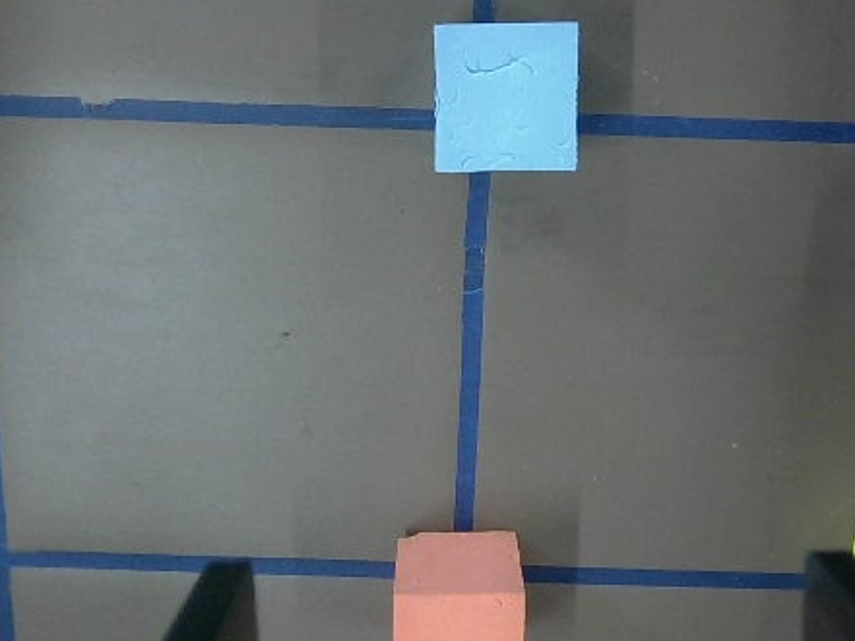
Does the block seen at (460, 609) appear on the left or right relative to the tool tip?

left

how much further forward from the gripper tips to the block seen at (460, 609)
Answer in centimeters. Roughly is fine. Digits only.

25

